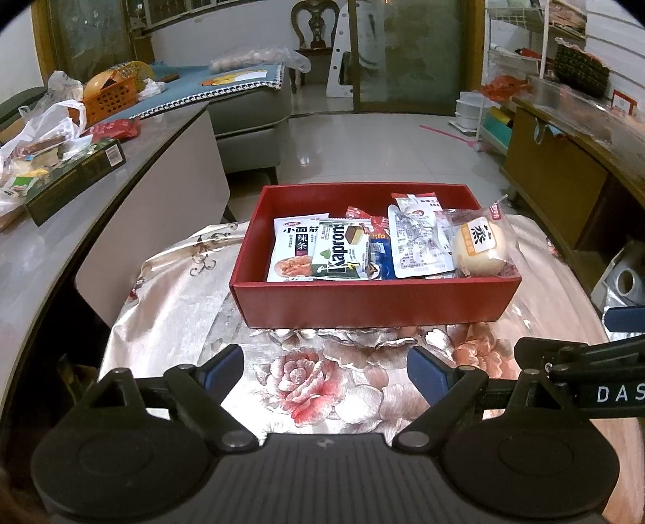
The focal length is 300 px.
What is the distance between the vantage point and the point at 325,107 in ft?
5.672

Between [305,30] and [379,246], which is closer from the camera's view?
[379,246]

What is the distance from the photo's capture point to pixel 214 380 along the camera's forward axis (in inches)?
4.06

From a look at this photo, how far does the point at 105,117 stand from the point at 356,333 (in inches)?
43.59

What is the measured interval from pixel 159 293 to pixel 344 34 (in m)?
2.036

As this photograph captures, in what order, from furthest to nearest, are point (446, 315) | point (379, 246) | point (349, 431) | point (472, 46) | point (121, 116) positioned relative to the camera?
point (472, 46)
point (121, 116)
point (379, 246)
point (446, 315)
point (349, 431)

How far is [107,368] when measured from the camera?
25.0 cm

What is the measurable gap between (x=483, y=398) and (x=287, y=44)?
3052mm

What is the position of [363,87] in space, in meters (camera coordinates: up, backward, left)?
(1.173, -1.548, -0.236)

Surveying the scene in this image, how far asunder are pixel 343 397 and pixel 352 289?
0.096 metres

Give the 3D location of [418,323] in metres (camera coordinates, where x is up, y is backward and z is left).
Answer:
(-0.044, -0.291, -0.095)

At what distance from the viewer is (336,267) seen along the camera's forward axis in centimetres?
28.5

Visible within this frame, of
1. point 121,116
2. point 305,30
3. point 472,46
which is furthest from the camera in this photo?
point 305,30

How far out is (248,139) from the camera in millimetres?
784

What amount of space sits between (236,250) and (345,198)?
0.163 metres

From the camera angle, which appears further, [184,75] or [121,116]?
[184,75]

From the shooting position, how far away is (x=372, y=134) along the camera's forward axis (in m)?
1.340

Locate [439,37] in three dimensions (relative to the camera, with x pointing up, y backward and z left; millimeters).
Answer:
(1430, -1240, -678)

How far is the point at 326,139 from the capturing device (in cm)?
131.8

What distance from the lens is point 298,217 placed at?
0.382 meters

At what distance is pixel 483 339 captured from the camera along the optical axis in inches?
11.00

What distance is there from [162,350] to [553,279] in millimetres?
501

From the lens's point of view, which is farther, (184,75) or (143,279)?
(184,75)
